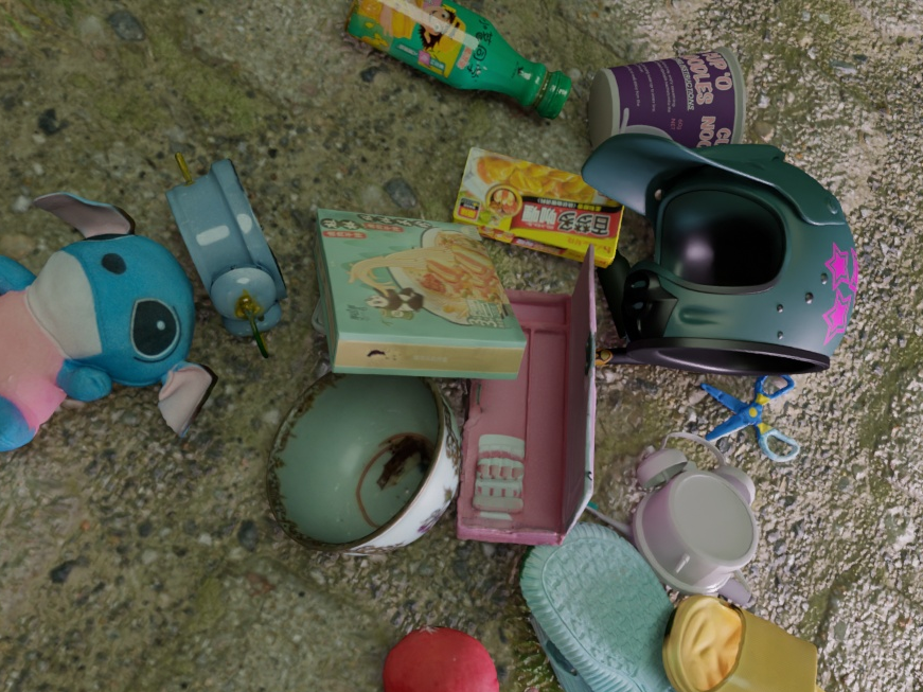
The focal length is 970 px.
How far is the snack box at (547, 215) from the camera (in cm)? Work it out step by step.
Edges: (459, 186), (620, 230)
Actual size parallel to the image plane ≈ 15.4 cm
Size in the image = √((620 - 459)² + (230 - 186)²) = 167 px
Distance from the camera = focal length × actual size / size in the image = 970 × 15.4 / 167 = 89.4 cm
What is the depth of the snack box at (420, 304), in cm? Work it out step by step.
Edges: (315, 323), (519, 323)
Actual size parallel to the image plane ≈ 16.5 cm
Size in the image = 519 - 315 = 204 px
Distance from the camera = focal length × actual size / size in the image = 970 × 16.5 / 204 = 78.5 cm
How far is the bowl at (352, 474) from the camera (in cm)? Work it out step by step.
Edges: (268, 464), (460, 464)
Actual size parallel to the image plane ≈ 15.2 cm
Size in the image = 460 - 268 = 192 px
Distance from the camera = focal length × actual size / size in the image = 970 × 15.2 / 192 = 76.8 cm
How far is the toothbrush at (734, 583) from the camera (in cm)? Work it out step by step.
Edges: (584, 510), (751, 591)
Actual size parallel to the image plane ≈ 17.0 cm
Size in the image = √((751 - 584)² + (591 - 510)²) = 186 px
Distance from the camera = focal length × actual size / size in the image = 970 × 17.0 / 186 = 88.7 cm
